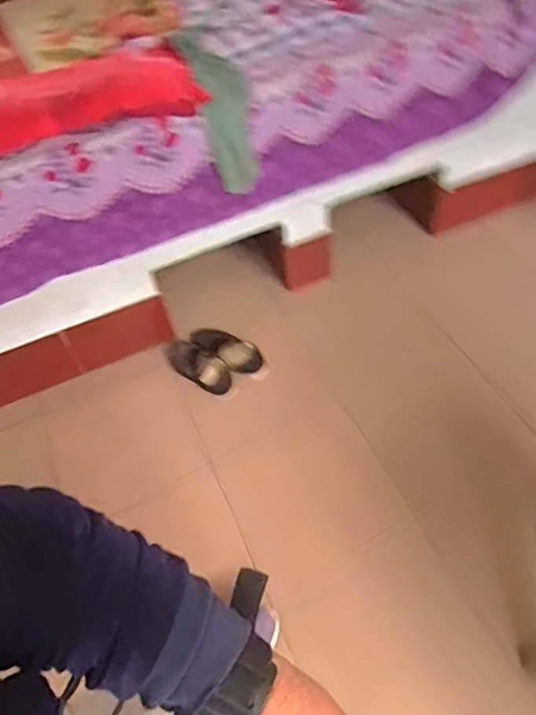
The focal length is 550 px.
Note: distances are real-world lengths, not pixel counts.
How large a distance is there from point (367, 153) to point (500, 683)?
1287mm

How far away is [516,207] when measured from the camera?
1.98 m

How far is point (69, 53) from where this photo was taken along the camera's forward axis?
1616 mm

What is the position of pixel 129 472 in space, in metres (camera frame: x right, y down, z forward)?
(-0.374, 0.311, 1.472)

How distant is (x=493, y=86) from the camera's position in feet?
4.91

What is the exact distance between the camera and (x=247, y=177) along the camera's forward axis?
1.39 m

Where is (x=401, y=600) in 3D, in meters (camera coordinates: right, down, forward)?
(0.280, 0.511, 1.146)

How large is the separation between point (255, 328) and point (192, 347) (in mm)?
292

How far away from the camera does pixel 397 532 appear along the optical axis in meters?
1.22

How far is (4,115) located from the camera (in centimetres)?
117.3

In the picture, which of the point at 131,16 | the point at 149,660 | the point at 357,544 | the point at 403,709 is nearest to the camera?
the point at 149,660

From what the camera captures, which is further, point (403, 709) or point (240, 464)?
point (240, 464)

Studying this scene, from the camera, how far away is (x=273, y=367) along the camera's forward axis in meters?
1.55

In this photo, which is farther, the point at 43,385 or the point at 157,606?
the point at 43,385

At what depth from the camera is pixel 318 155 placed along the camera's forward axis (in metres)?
1.45

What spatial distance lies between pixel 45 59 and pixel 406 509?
5.252ft

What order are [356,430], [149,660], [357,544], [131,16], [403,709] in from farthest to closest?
[131,16]
[356,430]
[357,544]
[403,709]
[149,660]

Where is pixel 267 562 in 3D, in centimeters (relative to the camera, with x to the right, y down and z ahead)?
(-0.1, 47.8, 126.8)

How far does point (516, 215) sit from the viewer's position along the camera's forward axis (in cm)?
195.9

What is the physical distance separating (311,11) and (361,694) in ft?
5.26

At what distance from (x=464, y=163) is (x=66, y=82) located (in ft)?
3.75

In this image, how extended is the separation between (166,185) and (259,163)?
0.24 m

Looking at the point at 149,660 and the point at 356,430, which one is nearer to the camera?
the point at 149,660
